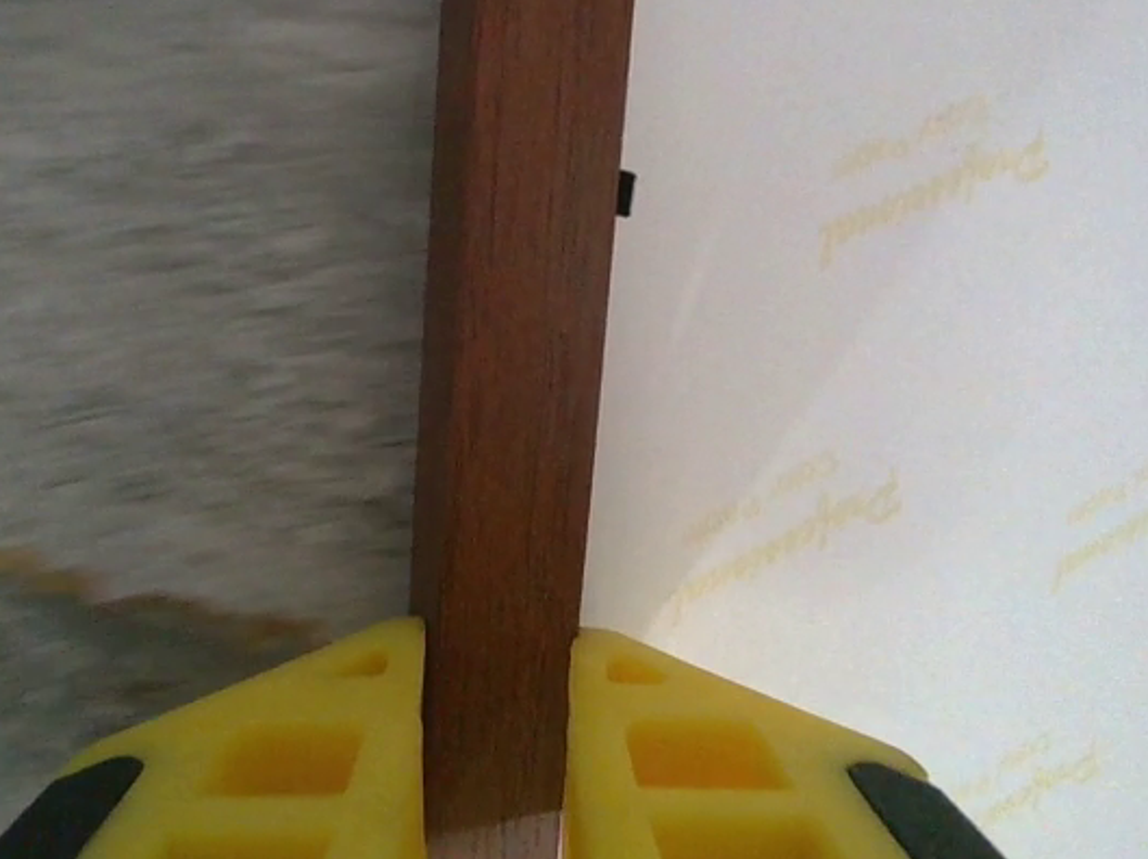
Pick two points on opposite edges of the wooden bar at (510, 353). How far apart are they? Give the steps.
Real size: about 1.8 cm
Opposite edges: (423, 348), (601, 359)
Size in pixels = sqrt((601 - 423)^2 + (359 - 348)^2) = 178 px
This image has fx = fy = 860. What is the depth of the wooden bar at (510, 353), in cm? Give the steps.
Depth = focal length * real size / size in pixels = 860 * 1.8 / 178 = 8.7 cm
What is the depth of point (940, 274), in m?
0.11
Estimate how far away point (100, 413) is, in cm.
8.6
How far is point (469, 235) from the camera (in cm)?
7.9
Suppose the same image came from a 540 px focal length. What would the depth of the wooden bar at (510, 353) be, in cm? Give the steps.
Depth = focal length * real size / size in pixels = 540 * 1.8 / 178 = 5.5 cm
